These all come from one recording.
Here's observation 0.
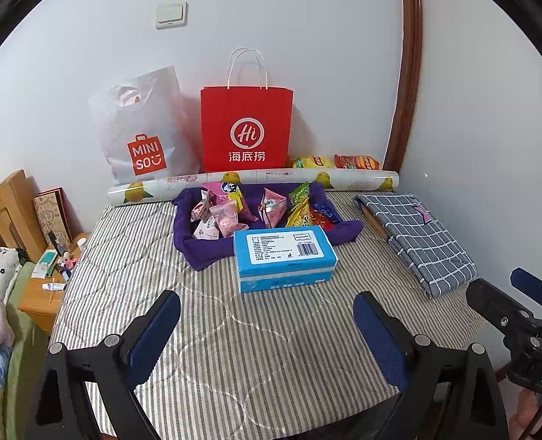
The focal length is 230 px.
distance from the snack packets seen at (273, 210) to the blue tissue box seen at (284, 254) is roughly 0.15 m
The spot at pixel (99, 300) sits 0.29 m from the camera.
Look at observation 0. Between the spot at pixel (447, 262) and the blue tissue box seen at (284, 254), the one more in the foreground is the blue tissue box seen at (284, 254).
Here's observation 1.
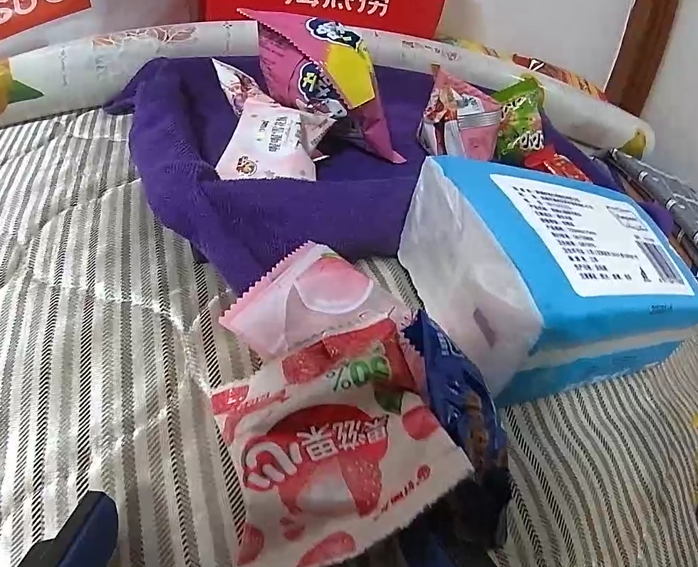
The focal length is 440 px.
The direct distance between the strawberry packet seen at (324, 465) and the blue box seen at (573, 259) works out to 0.11 m.
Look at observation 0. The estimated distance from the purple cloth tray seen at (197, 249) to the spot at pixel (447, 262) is 0.54 m.
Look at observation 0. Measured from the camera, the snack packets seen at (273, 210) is 0.47 m away.
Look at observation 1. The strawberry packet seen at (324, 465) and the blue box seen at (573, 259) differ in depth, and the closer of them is the strawberry packet.
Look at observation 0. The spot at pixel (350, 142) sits 0.75 m from the camera.
